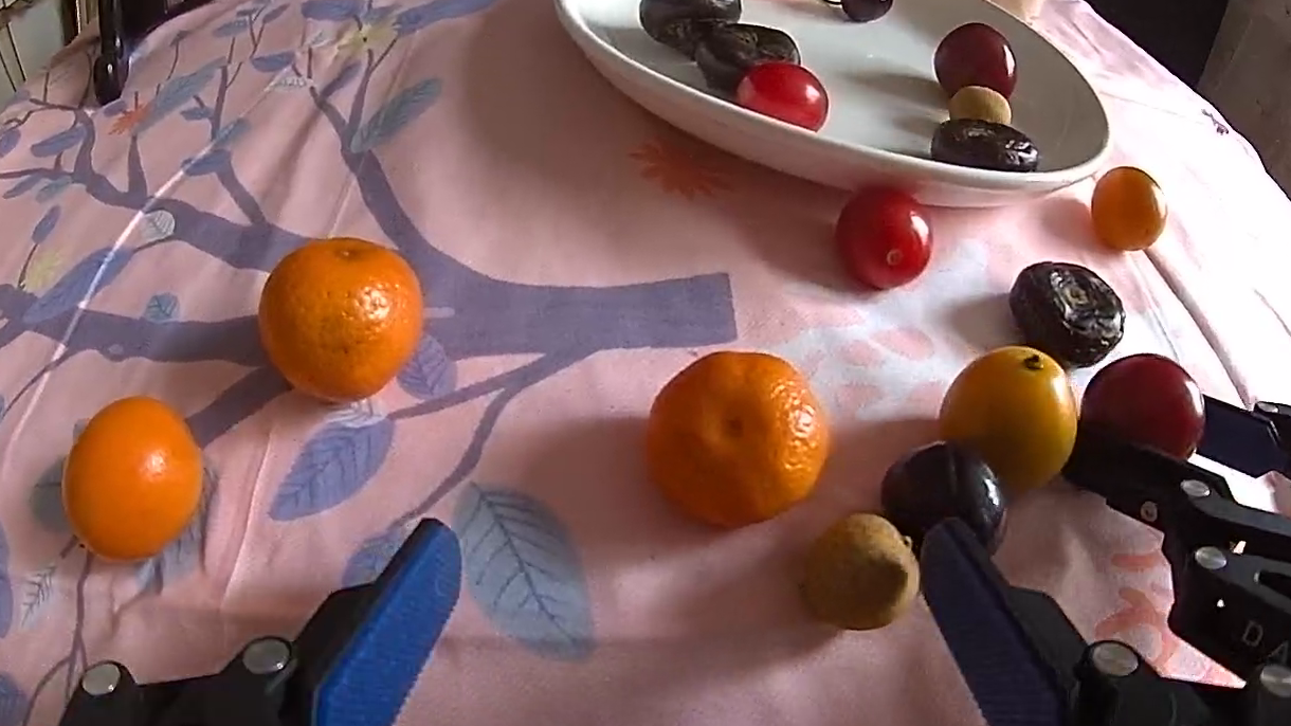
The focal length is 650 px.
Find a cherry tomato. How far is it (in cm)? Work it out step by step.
Pixel: (885, 236)
Edges: (865, 189), (902, 284)
Apparent size = sqrt((902 - 865)**2 + (284 - 189)**2) = 102 px
Actual size ~ 3.0 cm
Distance from the camera = focal length * actual size / apparent size = 650 * 3.0 / 102 = 19.1 cm
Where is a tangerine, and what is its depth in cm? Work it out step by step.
Pixel: (738, 432)
Edges: (656, 485), (811, 394)
Apparent size = sqrt((811 - 656)**2 + (485 - 394)**2) = 180 px
Actual size ~ 3.8 cm
Distance from the camera = focal length * actual size / apparent size = 650 * 3.8 / 180 = 13.7 cm
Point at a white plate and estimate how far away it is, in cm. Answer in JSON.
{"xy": [873, 69], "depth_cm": 28.3}
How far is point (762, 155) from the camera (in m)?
0.196
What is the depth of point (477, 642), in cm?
12.0
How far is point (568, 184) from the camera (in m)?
0.205
